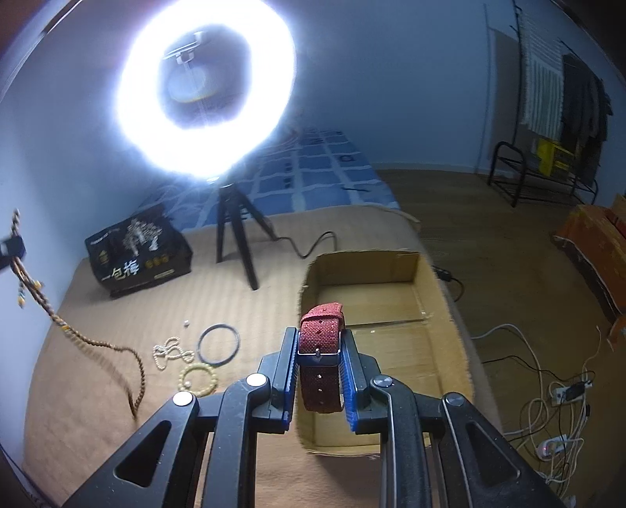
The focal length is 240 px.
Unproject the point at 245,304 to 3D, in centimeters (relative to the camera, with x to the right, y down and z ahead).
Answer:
(-11.4, 5.4, 37.9)

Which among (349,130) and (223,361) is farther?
(349,130)

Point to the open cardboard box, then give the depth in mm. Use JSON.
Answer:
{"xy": [442, 351], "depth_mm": 257}

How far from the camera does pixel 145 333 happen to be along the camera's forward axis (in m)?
0.342

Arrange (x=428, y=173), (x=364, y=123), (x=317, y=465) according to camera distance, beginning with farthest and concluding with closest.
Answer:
1. (x=428, y=173)
2. (x=364, y=123)
3. (x=317, y=465)

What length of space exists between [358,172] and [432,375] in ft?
2.290

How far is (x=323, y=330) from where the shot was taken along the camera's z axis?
108mm

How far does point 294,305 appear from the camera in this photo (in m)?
0.369

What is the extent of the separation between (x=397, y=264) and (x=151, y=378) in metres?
0.421

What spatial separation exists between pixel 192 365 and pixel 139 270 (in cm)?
24.8

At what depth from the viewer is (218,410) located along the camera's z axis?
64 millimetres

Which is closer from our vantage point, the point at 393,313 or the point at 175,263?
the point at 393,313

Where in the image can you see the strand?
(98, 344)

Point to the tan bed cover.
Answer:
[98,398]

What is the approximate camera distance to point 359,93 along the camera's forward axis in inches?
47.76

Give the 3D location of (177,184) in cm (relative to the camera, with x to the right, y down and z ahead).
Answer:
(-61.9, -39.1, 90.4)

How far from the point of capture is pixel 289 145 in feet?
3.280

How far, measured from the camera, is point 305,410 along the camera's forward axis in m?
0.217

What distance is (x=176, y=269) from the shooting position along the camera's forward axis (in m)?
0.430

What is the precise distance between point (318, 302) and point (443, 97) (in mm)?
1740
